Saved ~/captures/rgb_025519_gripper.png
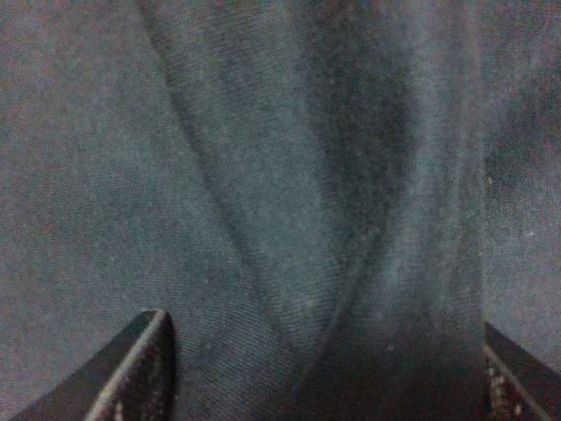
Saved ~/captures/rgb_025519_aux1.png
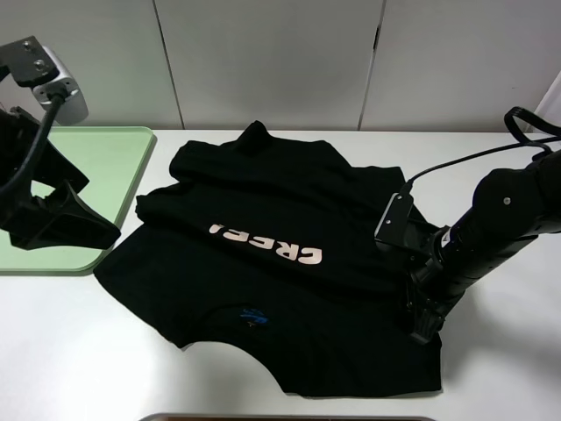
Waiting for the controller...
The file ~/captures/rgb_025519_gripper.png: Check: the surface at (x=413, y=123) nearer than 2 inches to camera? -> nope
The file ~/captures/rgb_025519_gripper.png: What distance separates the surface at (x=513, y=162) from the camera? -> 4.6 inches
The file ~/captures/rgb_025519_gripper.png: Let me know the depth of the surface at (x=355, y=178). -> 4.0 inches
